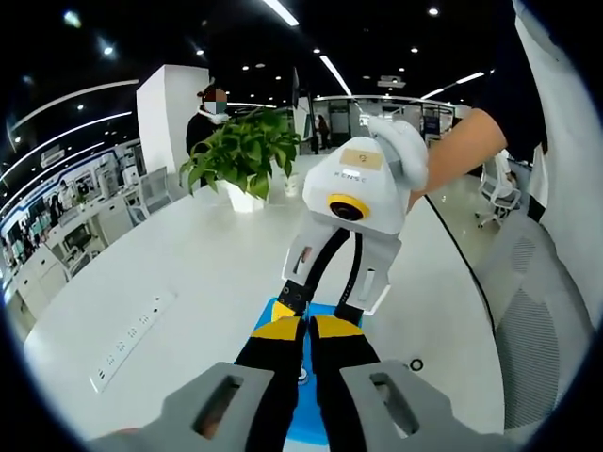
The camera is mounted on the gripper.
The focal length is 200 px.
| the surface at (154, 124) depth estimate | 2116 millimetres |
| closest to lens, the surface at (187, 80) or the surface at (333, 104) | the surface at (187, 80) |
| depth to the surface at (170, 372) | 179 millimetres |
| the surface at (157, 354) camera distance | 200 millimetres |
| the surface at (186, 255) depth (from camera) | 452 millimetres |
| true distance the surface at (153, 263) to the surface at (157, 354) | 310 millimetres |
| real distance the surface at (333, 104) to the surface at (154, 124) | 4692 millimetres |
